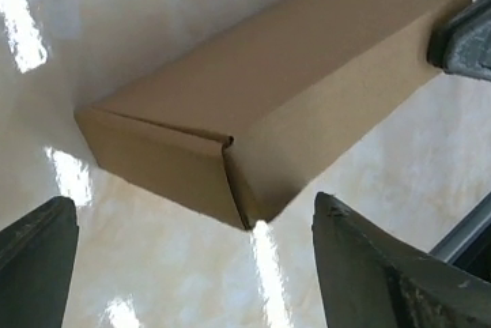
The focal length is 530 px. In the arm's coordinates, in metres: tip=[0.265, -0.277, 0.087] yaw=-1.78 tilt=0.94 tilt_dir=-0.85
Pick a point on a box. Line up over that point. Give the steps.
Box: pixel (226, 132)
Where the gripper would land: (77, 168)
Error right in the image ≈ 0.005 m
Error up in the image ≈ 0.023 m
Image right, in the arm's axes = (cos(yaw), sin(yaw)) = (cos(-1.78), sin(-1.78)) = (-0.208, -0.978)
Image up, in the arm's axes = (-sin(yaw), cos(yaw)) = (0.978, -0.208)
Move = error right · image right + error up · image up = 0.005 · (-0.208, -0.978) + 0.023 · (0.978, -0.208) = (0.021, -0.010) m
Target = tip + move = (0.265, -0.277) + (0.021, -0.010) = (0.286, -0.287) m
Distance to move = √(0.021² + (-0.010)²) = 0.023 m
Already lined up (within 0.02 m)? 0.023 ≥ 0.02, so no
